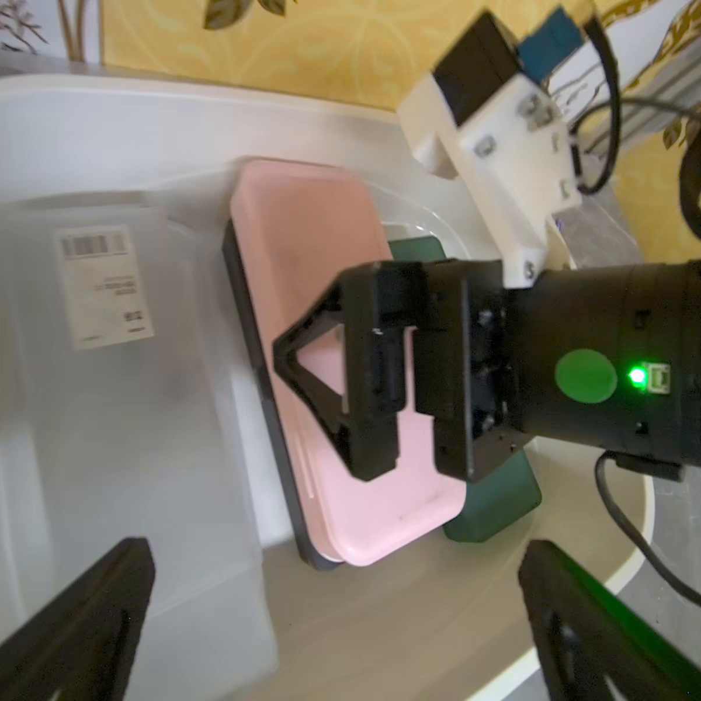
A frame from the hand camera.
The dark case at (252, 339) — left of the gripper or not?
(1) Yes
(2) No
(1)
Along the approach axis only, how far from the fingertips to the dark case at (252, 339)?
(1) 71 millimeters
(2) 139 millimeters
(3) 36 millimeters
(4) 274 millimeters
(2)
